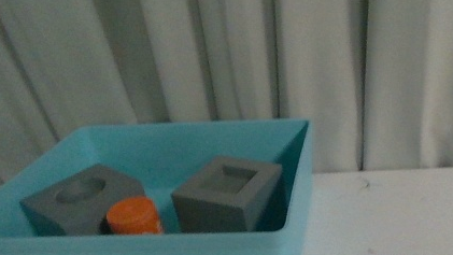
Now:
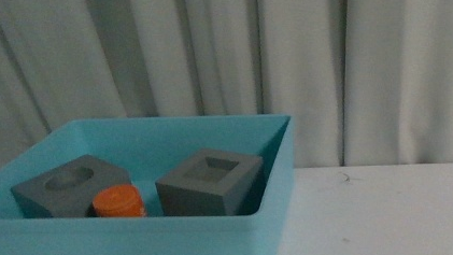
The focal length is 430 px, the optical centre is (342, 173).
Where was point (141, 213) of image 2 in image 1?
[157, 227]
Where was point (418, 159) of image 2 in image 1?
[439, 163]
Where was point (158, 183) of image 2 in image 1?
[174, 195]
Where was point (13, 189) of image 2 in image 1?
[22, 203]
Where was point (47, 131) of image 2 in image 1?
[56, 140]
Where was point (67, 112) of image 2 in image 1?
[75, 119]
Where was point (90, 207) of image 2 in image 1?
[104, 221]
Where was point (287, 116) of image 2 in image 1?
[306, 121]
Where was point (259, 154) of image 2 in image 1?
[278, 161]
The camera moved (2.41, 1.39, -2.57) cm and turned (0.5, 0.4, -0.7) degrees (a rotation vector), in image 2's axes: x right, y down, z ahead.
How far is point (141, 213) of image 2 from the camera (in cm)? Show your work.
Match in image 1: (157, 227)
Lens distortion: small
With the camera's turn undone = (157, 227) rotated by (-0.5, -0.4, 0.7) degrees = (153, 229)
Shift in y = 229 - 213 = 16 px
Pixels from centre = 229 - 173 = 56 px
Depth = (focal length * move down - pixels from centre * move ahead) / shift = (430 * 1.39 - 56 * (-2.57)) / 16 = (597.7 - (-143.92)) / 16 = 741.62 / 16 = 46.4 cm
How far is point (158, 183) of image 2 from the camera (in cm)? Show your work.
Match in image 1: (174, 195)
Lens distortion: small
With the camera's turn undone = (174, 195) rotated by (-0.5, -0.4, 0.7) degrees = (170, 197)
Shift in y = 197 - 183 = 14 px
Pixels from centre = 197 - 173 = 24 px
Depth = (focal length * move down - pixels from centre * move ahead) / shift = (430 * 1.39 - 24 * (-2.57)) / 14 = (597.7 - (-61.68)) / 14 = 659.38 / 14 = 47.1 cm
